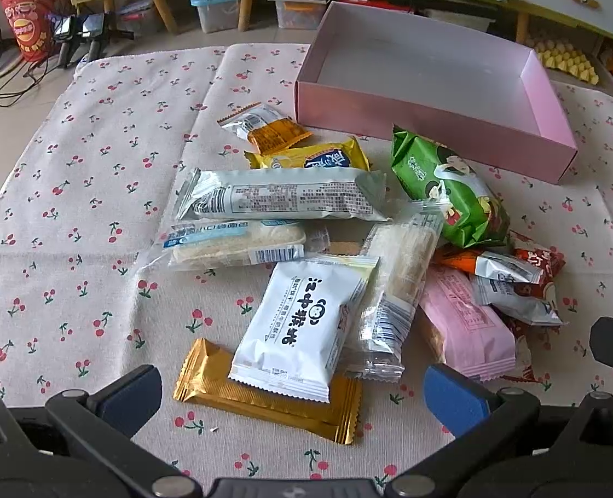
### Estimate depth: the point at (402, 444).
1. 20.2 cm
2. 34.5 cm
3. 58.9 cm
1

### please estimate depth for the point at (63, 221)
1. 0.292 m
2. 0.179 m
1

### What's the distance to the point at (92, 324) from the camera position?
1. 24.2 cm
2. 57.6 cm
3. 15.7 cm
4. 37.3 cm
1

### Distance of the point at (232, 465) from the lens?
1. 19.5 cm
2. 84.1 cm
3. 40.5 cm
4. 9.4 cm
1

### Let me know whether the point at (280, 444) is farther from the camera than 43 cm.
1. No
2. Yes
1

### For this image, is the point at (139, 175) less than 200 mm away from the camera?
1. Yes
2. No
2

